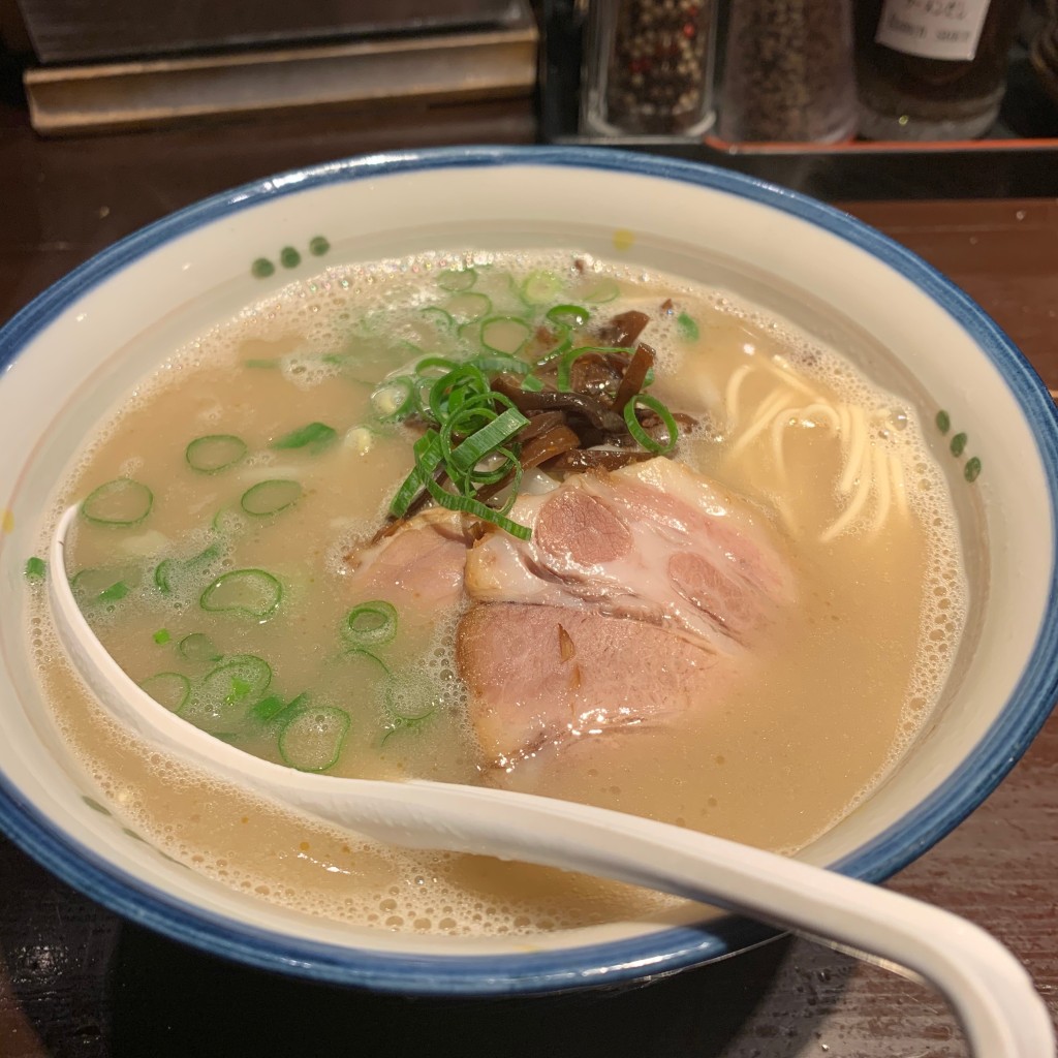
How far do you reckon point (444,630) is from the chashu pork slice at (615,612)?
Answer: 3.5 cm
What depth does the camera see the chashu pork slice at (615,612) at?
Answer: 27.1 cm
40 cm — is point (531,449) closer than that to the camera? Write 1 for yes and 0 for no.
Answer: 1
